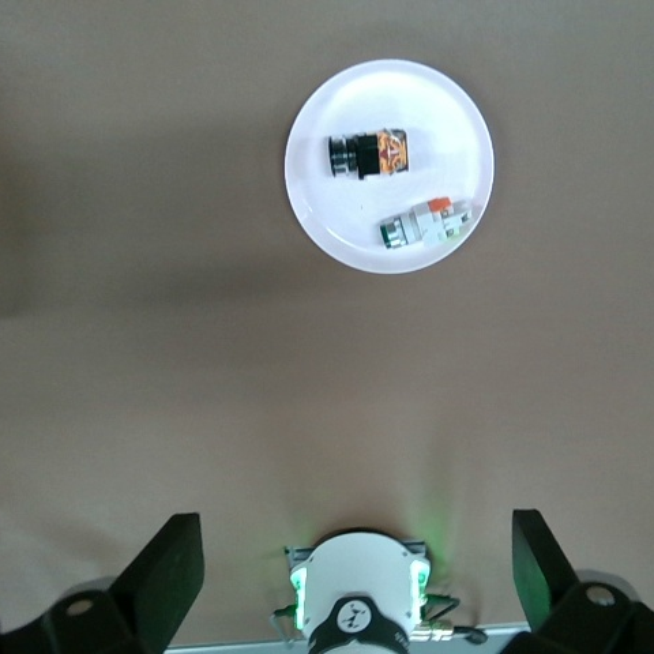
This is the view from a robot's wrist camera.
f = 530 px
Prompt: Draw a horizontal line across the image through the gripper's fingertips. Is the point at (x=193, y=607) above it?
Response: No

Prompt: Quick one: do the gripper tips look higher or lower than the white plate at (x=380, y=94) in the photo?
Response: Lower

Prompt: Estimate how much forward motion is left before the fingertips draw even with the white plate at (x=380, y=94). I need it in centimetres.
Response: About 30.8 cm

